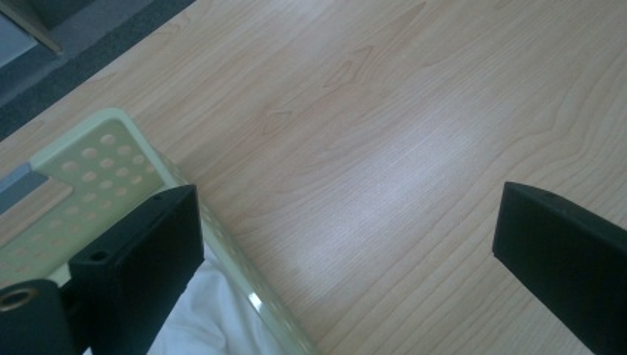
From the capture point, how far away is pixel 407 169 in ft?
0.83

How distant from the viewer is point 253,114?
0.949 feet

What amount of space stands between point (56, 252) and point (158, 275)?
247 millimetres

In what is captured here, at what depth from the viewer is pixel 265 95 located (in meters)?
0.29

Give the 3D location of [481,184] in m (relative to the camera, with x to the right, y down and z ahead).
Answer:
(0.126, 0.005, 0.241)

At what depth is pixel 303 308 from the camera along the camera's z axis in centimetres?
22.7

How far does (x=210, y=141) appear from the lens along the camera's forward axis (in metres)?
0.29

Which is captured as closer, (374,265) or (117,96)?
(374,265)

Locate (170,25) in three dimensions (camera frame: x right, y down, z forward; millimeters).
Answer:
(-154, -163, 342)

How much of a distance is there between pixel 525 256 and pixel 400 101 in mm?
210

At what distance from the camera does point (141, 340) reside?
6.5cm

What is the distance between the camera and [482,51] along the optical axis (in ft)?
0.92

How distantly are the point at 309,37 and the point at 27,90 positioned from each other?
134.8 cm

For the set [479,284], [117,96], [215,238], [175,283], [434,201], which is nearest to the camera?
[175,283]

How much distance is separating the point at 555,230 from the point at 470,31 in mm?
273

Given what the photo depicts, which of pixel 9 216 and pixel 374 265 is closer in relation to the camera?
pixel 374 265

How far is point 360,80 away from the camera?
0.941 feet
